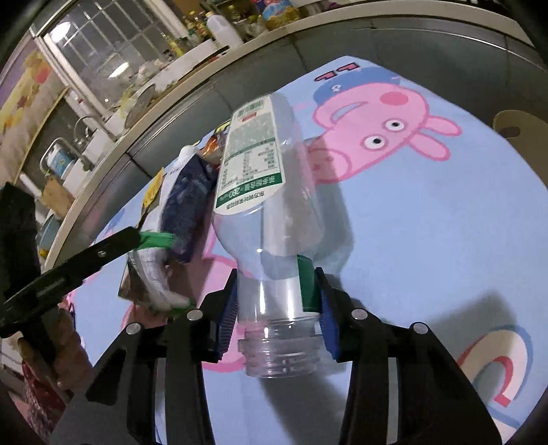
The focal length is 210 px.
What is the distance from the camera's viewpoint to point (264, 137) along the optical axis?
0.119 meters

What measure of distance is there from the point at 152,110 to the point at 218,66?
26.4 cm

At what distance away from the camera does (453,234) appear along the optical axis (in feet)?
0.310

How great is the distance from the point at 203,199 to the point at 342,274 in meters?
0.162

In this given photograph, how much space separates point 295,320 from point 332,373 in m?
0.050

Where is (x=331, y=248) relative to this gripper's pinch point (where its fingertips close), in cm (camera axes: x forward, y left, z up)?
(0.4, -3.5, 2.0)

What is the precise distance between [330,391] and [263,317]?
0.064m

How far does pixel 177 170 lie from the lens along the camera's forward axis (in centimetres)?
20.3

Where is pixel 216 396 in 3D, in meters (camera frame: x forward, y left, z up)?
(0.109, 0.043, -0.125)

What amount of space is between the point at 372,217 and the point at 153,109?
0.718 meters

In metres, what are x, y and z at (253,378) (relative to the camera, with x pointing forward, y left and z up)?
(0.108, 0.015, -0.100)

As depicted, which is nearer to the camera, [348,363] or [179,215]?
[348,363]

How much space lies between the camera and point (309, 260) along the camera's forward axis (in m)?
0.101

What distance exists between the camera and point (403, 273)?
10.2cm

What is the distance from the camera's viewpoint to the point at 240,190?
0.337 ft

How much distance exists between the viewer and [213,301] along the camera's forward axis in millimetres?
87

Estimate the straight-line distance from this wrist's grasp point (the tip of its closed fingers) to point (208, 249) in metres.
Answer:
0.087

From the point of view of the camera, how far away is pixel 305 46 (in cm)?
58.0

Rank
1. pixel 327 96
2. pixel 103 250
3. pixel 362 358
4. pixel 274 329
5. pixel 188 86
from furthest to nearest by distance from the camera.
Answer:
pixel 188 86 → pixel 327 96 → pixel 103 250 → pixel 274 329 → pixel 362 358

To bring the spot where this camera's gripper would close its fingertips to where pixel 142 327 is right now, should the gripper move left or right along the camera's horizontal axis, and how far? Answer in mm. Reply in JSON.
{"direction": "left", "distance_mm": 54}

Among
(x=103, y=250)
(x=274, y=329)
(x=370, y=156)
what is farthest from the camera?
(x=370, y=156)

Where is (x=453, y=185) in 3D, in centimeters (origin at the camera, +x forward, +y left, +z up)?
(10.7, -12.4, 2.7)

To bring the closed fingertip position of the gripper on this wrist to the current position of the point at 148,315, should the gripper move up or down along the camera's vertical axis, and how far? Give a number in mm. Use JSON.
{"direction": "down", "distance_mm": 62}

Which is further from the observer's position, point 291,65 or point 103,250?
point 291,65

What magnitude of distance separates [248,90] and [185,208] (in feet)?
2.179

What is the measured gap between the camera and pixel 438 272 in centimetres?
9.1

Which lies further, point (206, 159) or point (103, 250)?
point (206, 159)
